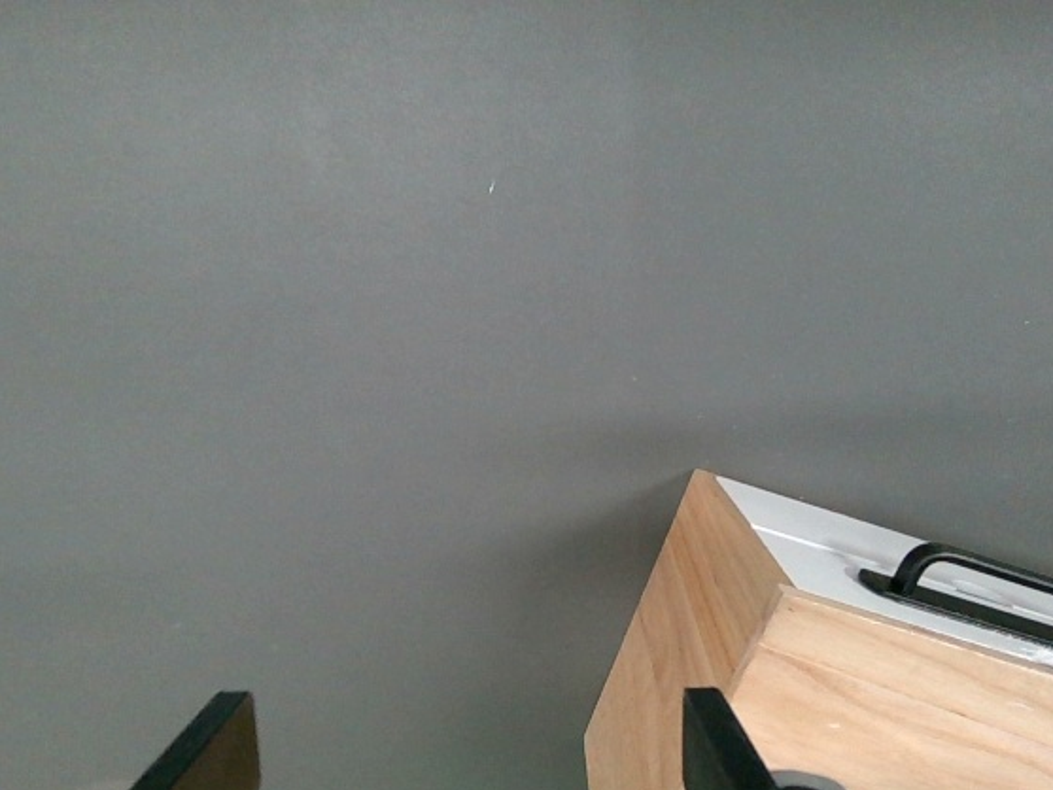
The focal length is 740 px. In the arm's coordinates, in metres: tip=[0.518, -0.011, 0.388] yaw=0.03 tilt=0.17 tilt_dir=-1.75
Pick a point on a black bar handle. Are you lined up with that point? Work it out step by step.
Black bar handle: pixel (931, 552)
Where the gripper would land: (523, 408)
Error right in the image ≈ 0.230 m
Error up in the image ≈ -0.053 m
Image right, in the arm's axes = (cos(yaw), sin(yaw)) = (cos(0.03), sin(0.03)) = (1.000, 0.030)
Image up, in the arm's axes = (-sin(yaw), cos(yaw)) = (-0.030, 1.000)
Move = error right × image right + error up × image up = 0.230 × (1.000, 0.030) + (-0.053) × (-0.030, 1.000) = (0.232, -0.046) m
Target = tip + move = (0.518, -0.011) + (0.232, -0.046) = (0.750, -0.057) m
Length of the move = √(0.232² + (-0.046)²) = 0.237 m
Lined up (within 0.02 m)? 0.237 ≥ 0.02, so no
